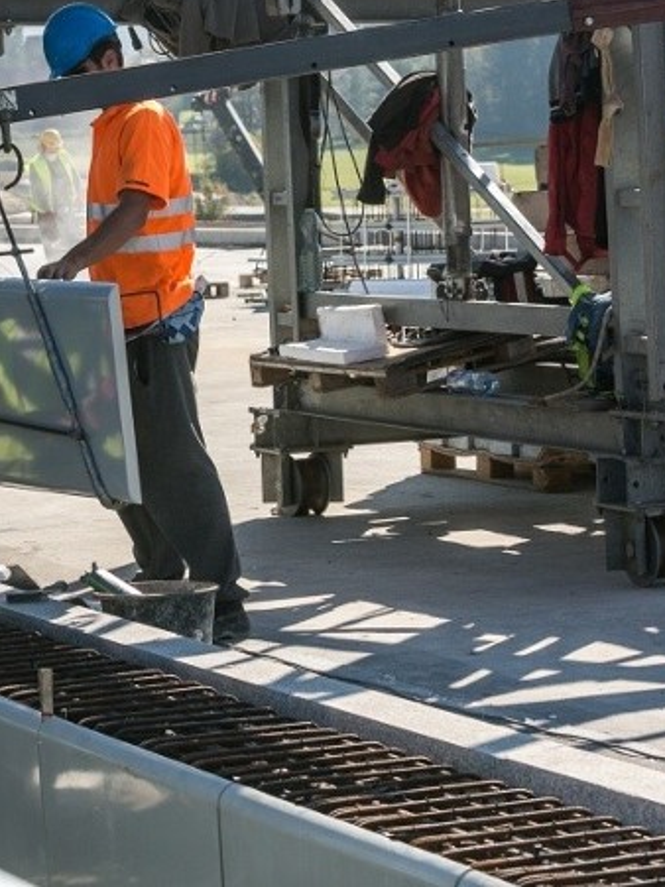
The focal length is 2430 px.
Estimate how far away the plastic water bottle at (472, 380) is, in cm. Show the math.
Endpoints: (444, 378), (501, 385)
Physical span ~ 26.2 cm
Span in the image = sqrt((501 - 444)**2 + (385 - 378)**2) = 57 px
Depth = focal length * physical span / span in the image = 2430 * 26.2 / 57 = 1116.9 cm
